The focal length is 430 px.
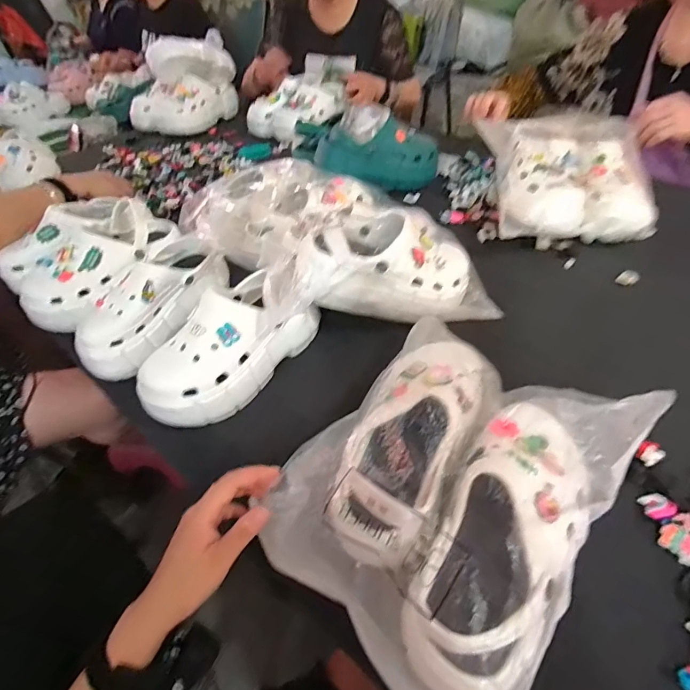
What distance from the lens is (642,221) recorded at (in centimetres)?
68.4

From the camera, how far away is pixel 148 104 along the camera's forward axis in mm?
1233

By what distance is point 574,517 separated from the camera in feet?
1.160

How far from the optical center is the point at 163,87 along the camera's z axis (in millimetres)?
1207

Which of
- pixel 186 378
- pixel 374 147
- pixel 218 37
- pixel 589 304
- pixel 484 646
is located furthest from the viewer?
pixel 218 37

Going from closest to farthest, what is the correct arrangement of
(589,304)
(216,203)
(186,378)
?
(186,378), (589,304), (216,203)

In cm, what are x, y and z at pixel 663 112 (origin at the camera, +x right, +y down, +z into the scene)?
(58.9, -43.0, 79.0)

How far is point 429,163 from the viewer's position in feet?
2.892

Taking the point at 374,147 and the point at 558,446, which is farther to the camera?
the point at 374,147

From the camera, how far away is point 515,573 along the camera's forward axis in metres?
0.282

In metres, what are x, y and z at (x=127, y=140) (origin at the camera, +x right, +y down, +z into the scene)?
(-0.625, -0.590, 1.232)

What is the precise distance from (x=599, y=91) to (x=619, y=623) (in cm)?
113.3

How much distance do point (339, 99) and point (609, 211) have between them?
0.795 metres

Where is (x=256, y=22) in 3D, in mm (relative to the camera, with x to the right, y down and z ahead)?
(-425, -1543, 2044)

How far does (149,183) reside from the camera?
1024mm

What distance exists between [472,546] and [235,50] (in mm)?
2574

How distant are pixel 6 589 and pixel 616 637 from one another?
92.6cm

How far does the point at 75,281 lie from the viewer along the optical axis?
636mm

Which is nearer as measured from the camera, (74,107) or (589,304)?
(589,304)

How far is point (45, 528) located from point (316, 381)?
1.978 ft

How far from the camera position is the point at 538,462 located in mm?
365

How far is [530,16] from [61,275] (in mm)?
2664

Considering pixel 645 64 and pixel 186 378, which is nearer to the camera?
pixel 186 378
